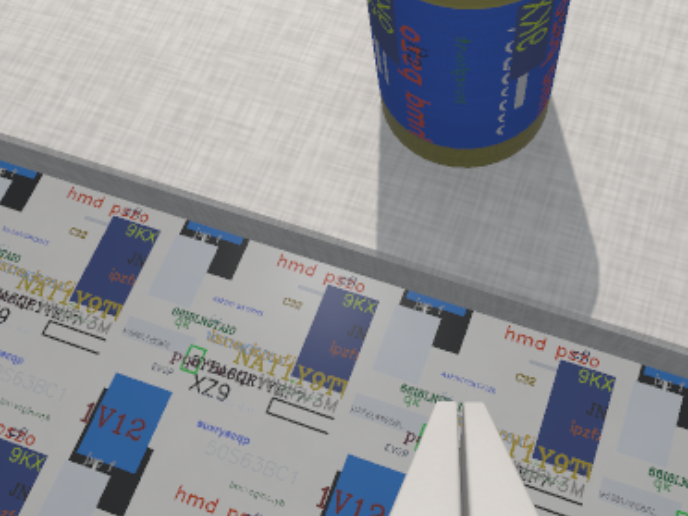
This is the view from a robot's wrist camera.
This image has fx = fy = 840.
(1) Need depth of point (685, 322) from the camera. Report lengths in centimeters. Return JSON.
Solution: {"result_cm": 28.3}
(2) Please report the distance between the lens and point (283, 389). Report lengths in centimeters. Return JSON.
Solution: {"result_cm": 109.5}
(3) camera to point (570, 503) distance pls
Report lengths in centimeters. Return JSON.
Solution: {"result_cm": 100.0}
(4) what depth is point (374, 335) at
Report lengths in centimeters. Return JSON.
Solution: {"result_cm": 110.7}
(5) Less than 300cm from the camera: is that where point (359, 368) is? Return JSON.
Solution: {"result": true}
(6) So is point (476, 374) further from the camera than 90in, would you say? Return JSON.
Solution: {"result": false}
